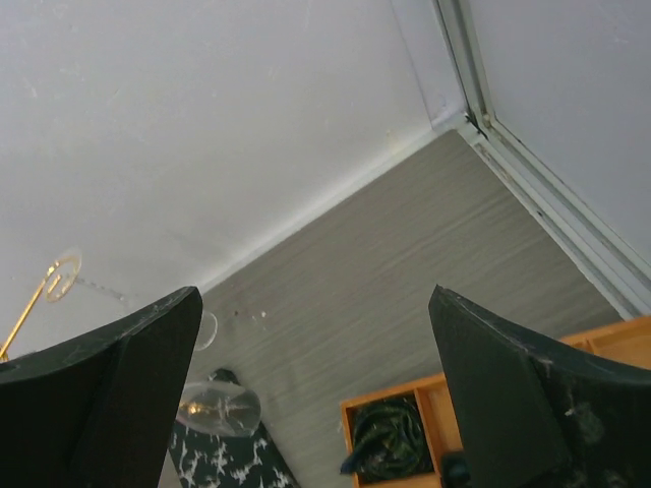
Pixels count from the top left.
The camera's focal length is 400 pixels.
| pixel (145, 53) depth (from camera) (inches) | 16.6 |
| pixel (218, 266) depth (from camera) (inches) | 28.0 |
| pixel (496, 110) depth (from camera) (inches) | 21.2 |
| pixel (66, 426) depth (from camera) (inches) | 2.8 |
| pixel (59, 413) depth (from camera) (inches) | 2.7 |
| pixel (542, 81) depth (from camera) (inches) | 14.8 |
